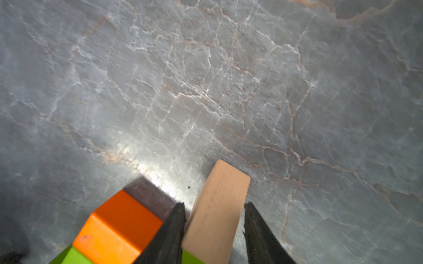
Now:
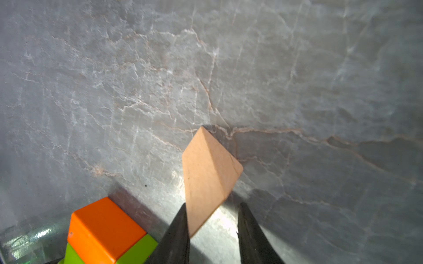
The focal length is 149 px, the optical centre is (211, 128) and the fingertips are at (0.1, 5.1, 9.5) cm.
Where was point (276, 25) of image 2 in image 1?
[372, 86]
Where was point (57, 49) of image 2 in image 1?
out of view
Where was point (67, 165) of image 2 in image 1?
[46, 136]
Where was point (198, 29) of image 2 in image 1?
[303, 52]
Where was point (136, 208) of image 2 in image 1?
[167, 208]
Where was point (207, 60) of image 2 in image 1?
[303, 87]
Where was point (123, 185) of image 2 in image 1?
[153, 181]
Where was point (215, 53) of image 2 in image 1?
[313, 84]
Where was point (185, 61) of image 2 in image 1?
[278, 77]
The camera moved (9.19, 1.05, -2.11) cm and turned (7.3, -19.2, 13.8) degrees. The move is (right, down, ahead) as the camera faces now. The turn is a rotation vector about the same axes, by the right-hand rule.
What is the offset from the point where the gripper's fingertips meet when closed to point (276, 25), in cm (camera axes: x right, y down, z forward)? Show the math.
In image 1: (372, 86)
Lens distortion: small
With the camera's turn undone = (372, 86) rotated by (-7.3, 19.2, -13.8) degrees = (503, 22)
Disparity in x = 503 - 276 = 227 px
Pixels from centre = 503 - 211 = 292 px
Depth = (focal length * move right - pixels from centre * move ahead) / disparity = (149 * 9.19 - 292 * (-2.11)) / 227 = (1369.31 - (-616.12)) / 227 = 1985.43 / 227 = 8.7 cm
Right of the camera: about 3.8 cm
Down from the camera: about -5.7 cm
Offset = (right, down, depth) - fingertips = (3.8, -5.7, 8.7) - (0.1, 5.1, 9.5) = (3.7, -10.8, -0.8) cm
Between the fingers? no
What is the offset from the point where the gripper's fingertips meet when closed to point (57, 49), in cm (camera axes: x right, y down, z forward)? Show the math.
In image 1: out of view, so can't triangulate
Depth: about 17.9 cm
Right of the camera: about -18.8 cm
Down from the camera: about -8.9 cm
Offset = (right, down, depth) - fingertips = (-18.8, -8.9, 17.9) - (0.1, 5.1, 9.5) = (-18.9, -14.0, 8.4) cm
Between the fingers? no
